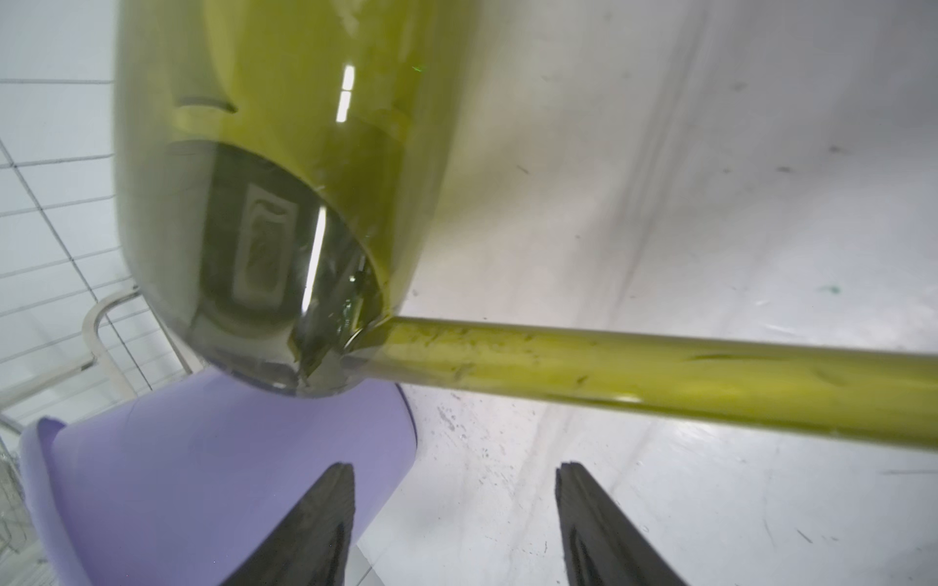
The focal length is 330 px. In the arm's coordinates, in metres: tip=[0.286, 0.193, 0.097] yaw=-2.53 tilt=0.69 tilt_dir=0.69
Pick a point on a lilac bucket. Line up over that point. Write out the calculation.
Lilac bucket: at (161, 487)
Where the gripper would land: (572, 339)
Error right in the image ~ -0.136 m
Error up in the image ~ -0.067 m
Image right, in the arm's axes = (cos(yaw), sin(yaw)) = (cos(-2.53), sin(-2.53)) = (-0.819, -0.574)
Image up, in the arm's axes = (-sin(yaw), cos(yaw)) = (0.574, -0.819)
Move = error right * image right + error up * image up = -0.136 * (-0.819, -0.574) + (-0.067) * (0.574, -0.819) = (0.073, 0.133) m
Target = tip + move = (0.286, 0.193) + (0.073, 0.133) = (0.359, 0.326) m
Length of the move = sqrt(0.073**2 + 0.133**2) = 0.152 m
Lined up to begin with (within 0.02 m)? 0.152 >= 0.02, so no
